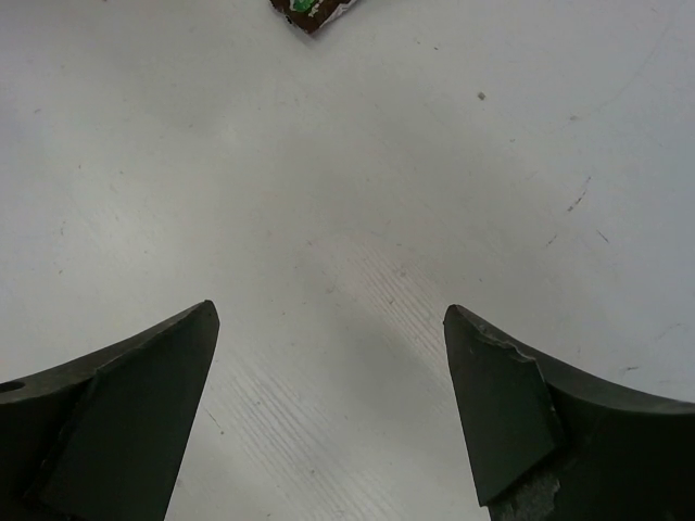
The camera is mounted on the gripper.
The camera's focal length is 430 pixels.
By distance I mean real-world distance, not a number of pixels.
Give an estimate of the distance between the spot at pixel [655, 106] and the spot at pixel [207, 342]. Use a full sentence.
The real-world distance between the spot at pixel [655, 106] and the spot at pixel [207, 342] is approximately 37.5 centimetres.
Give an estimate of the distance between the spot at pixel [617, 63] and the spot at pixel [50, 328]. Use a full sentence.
The real-world distance between the spot at pixel [617, 63] and the spot at pixel [50, 328] is approximately 49.9 centimetres.
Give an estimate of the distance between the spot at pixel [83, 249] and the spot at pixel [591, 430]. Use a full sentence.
The real-world distance between the spot at pixel [83, 249] and the spot at pixel [591, 430] is approximately 37.8 centimetres.
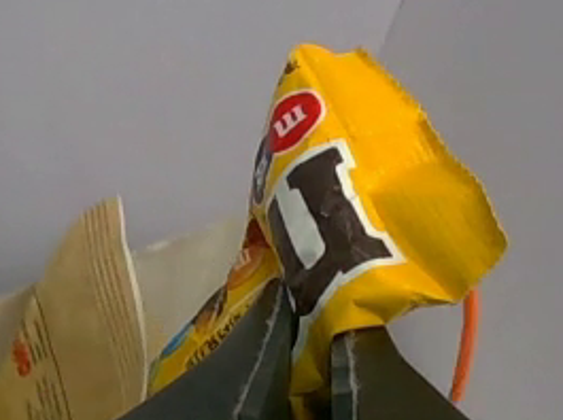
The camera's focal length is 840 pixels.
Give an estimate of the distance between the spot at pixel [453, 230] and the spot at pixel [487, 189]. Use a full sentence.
The real-world distance between the spot at pixel [453, 230] and the spot at pixel [487, 189] is approximately 49.7 centimetres.
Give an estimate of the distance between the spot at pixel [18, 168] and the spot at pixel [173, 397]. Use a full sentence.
The real-world distance between the spot at pixel [18, 168] and the spot at pixel [173, 397] is approximately 51.7 centimetres.
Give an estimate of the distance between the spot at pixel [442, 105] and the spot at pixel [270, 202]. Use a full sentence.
The real-world distance between the spot at pixel [442, 105] and the spot at pixel [270, 202] is approximately 51.6 centimetres.
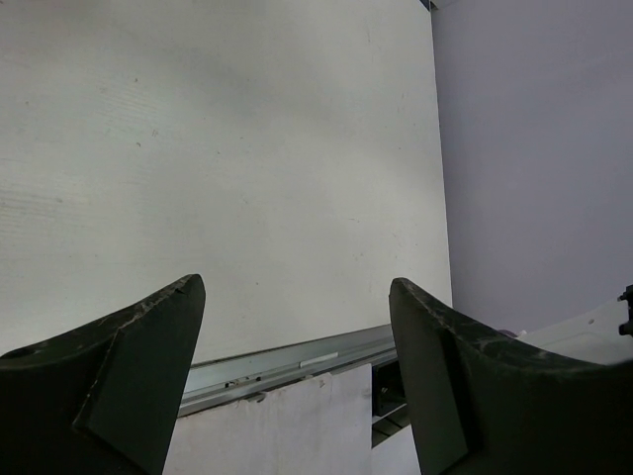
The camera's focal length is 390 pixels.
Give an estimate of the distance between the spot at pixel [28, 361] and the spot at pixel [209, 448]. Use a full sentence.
The real-world distance between the spot at pixel [28, 361] and the spot at pixel [209, 448] is approximately 32.6 centimetres.
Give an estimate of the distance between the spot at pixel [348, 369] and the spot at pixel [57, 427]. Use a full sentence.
The real-world distance between the spot at pixel [348, 369] and the spot at pixel [57, 427] is approximately 47.4 centimetres.
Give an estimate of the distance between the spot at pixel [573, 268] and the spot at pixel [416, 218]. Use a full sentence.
The real-world distance between the spot at pixel [573, 268] and the spot at pixel [416, 218] is approximately 31.1 centimetres.
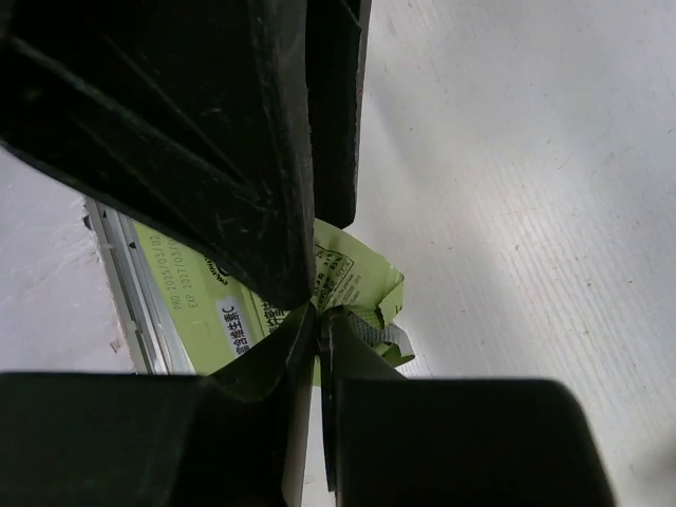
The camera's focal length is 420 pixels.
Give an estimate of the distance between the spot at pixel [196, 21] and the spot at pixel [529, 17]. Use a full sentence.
The real-world distance between the spot at pixel [196, 21] and the spot at pixel [529, 17] is approximately 21.0 centimetres.
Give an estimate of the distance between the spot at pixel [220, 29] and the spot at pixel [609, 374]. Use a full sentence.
The real-world distance between the spot at pixel [220, 29] and the spot at pixel [609, 374] is approximately 22.2 centimetres.
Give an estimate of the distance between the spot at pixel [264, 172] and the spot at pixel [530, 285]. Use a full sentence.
The real-world distance between the spot at pixel [264, 172] and the spot at pixel [530, 285] is approximately 17.5 centimetres.
